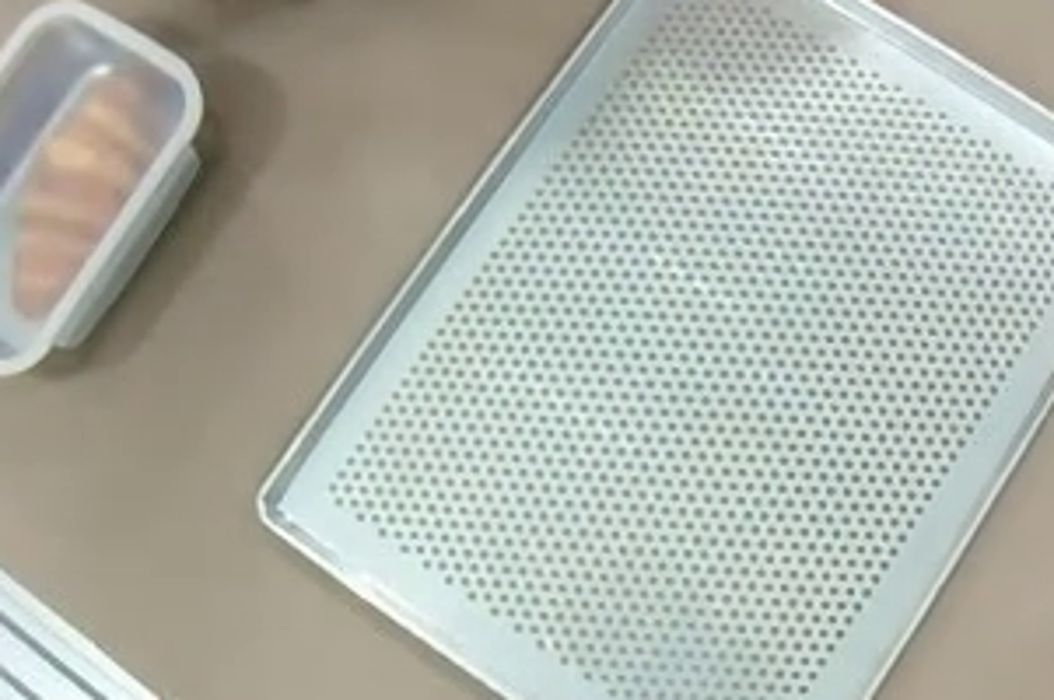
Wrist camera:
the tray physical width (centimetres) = 31.2
